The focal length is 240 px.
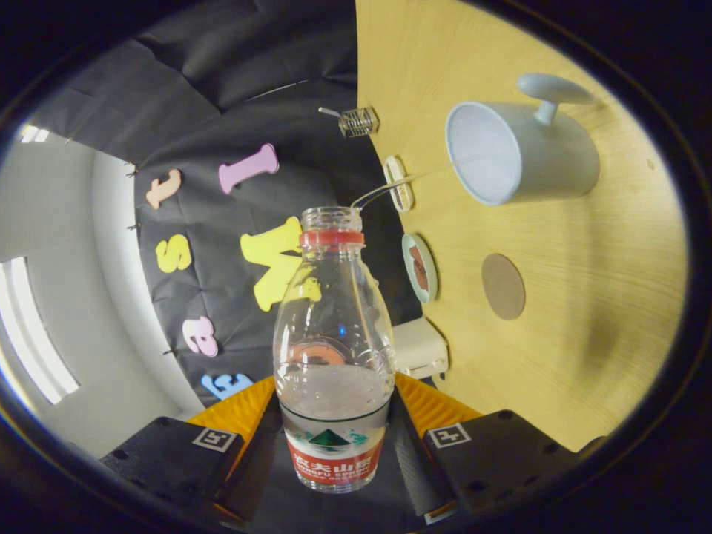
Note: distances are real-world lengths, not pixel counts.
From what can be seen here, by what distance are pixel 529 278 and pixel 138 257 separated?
1723mm

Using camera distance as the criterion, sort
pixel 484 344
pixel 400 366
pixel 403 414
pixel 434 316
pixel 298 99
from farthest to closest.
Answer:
pixel 298 99, pixel 434 316, pixel 400 366, pixel 484 344, pixel 403 414

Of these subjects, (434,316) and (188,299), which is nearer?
(434,316)

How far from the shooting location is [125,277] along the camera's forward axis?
1065 millimetres

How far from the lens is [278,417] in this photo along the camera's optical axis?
97 millimetres

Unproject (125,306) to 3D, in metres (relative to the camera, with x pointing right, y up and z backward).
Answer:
(-1.585, -0.300, -1.090)

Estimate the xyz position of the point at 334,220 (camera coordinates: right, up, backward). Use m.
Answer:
(-0.009, 0.023, -0.102)

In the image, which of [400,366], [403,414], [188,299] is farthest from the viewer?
[188,299]

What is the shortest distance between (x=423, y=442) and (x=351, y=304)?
0.231ft

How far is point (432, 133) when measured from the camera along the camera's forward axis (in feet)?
1.045

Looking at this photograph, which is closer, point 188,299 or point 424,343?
point 424,343

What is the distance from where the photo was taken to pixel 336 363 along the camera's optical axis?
0.297ft

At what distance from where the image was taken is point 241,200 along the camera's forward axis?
2.961 feet

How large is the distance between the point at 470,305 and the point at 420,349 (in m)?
0.239

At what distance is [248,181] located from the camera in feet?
2.903

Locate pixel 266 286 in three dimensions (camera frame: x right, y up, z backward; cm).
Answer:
(-36.1, -9.0, -93.7)

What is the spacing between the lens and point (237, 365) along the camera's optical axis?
102.6 cm

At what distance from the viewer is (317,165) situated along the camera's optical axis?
0.846 meters

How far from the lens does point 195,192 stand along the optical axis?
91.4cm

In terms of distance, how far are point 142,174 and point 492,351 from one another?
1794 millimetres

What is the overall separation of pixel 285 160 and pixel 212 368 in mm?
1258

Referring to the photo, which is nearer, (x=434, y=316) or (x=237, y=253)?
(x=434, y=316)

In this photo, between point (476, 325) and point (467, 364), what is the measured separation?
133mm
